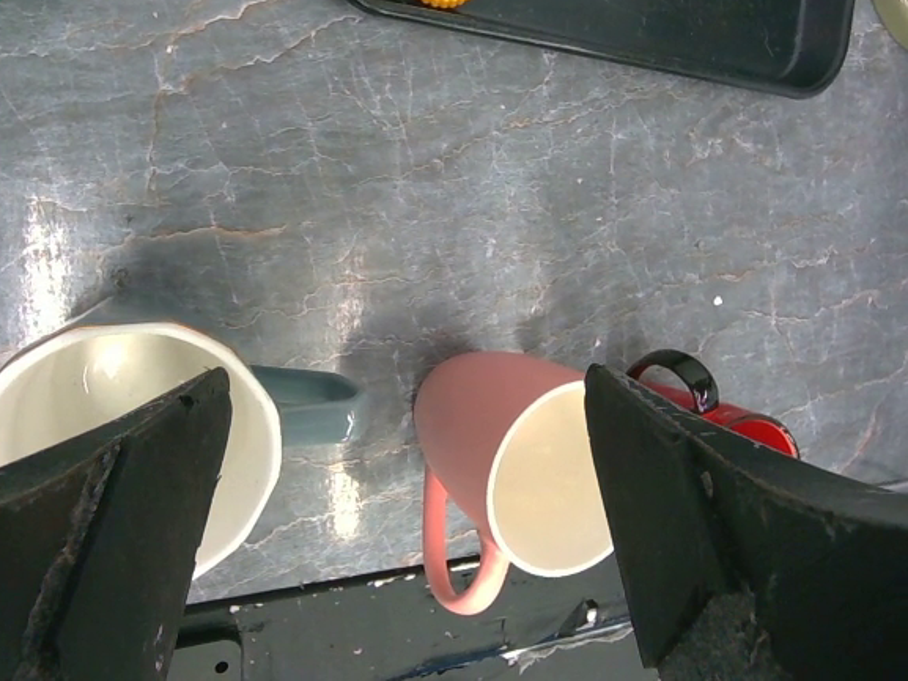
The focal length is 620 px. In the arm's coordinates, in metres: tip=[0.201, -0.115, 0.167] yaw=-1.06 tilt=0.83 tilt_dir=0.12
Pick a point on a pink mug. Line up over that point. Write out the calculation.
Pink mug: pixel (501, 417)
Spot straight below the gripper: (281, 311)
Offset right in the image: about 0.067 m
Offset up in the image: about -0.034 m
Image right, in the arm's axes = (cos(yaw), sin(yaw)) = (cos(-1.06), sin(-1.06)) = (0.489, -0.872)
Image up, in the arm's axes = (-sin(yaw), cos(yaw)) = (0.872, 0.489)
Move = offset right * image right + offset up * image up = 0.067 * (0.489, -0.872) + (-0.034) * (0.872, 0.489) = (0.003, -0.075) m
Target = tip + move = (0.201, -0.115) + (0.003, -0.075) = (0.204, -0.190) m
Distance to move = sqrt(0.003^2 + (-0.075)^2) = 0.075 m
Lined up to begin with (within 0.02 m)? 0.075 >= 0.02, so no
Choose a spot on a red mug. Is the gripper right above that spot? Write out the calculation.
Red mug: pixel (704, 382)
Spot straight below the gripper: (281, 311)
Offset right in the image: about 0.191 m
Offset up in the image: about -0.036 m
Image right, in the arm's axes = (cos(yaw), sin(yaw)) = (cos(-1.06), sin(-1.06)) = (0.489, -0.872)
Image up, in the arm's axes = (-sin(yaw), cos(yaw)) = (0.872, 0.489)
Move = offset right * image right + offset up * image up = 0.191 * (0.489, -0.872) + (-0.036) * (0.872, 0.489) = (0.062, -0.184) m
Target = tip + move = (0.201, -0.115) + (0.062, -0.184) = (0.263, -0.299) m
Distance to move = sqrt(0.062^2 + (-0.184)^2) = 0.194 m
Lined up (within 0.02 m)? 0.194 >= 0.02, so no
